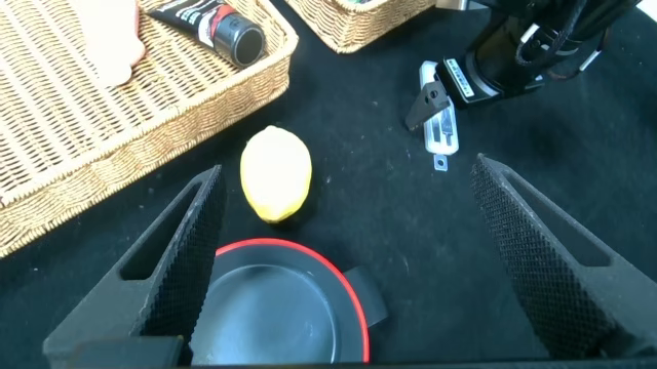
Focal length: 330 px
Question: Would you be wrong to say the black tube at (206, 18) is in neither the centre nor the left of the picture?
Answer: yes

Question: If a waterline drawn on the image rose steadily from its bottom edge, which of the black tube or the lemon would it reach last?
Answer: the black tube

